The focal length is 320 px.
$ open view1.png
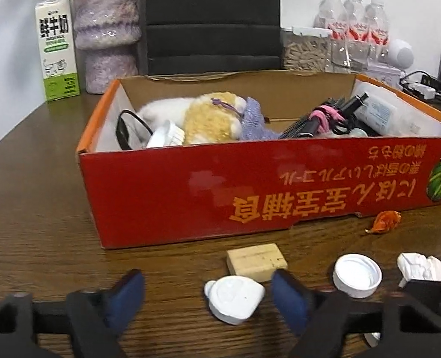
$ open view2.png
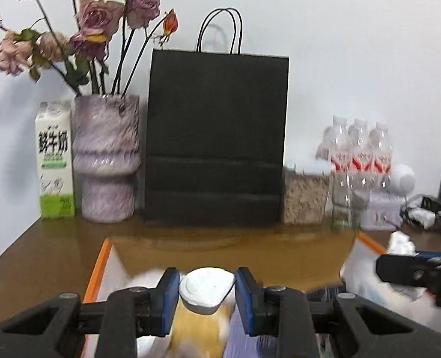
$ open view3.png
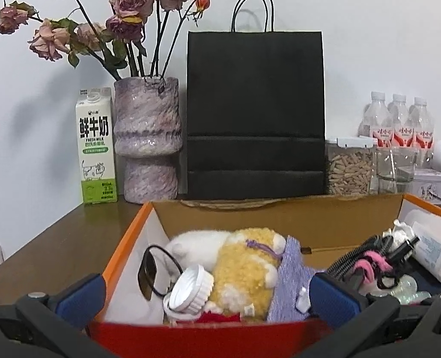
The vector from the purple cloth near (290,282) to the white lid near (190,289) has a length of 8.0 centimeters.
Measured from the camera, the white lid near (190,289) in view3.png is 22.8 centimeters away.
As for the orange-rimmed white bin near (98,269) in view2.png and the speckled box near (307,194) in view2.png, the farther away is the speckled box.
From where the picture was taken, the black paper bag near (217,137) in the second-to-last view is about 56.9 centimeters away.
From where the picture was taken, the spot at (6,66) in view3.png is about 64.7 centimeters away.
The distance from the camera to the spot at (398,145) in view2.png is 73.1 centimeters.
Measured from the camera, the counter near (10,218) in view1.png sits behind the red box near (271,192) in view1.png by 3.2 centimeters.
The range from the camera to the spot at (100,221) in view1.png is 18.4 centimeters.
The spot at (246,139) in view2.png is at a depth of 57.2 centimeters.
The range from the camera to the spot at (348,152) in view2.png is 67.7 centimeters.
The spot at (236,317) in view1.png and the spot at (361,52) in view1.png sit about 67.8 centimeters from each other.
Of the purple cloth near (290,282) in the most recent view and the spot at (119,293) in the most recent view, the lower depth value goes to the spot at (119,293) in the most recent view.
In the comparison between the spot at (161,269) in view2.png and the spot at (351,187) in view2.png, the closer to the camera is the spot at (161,269) in view2.png.
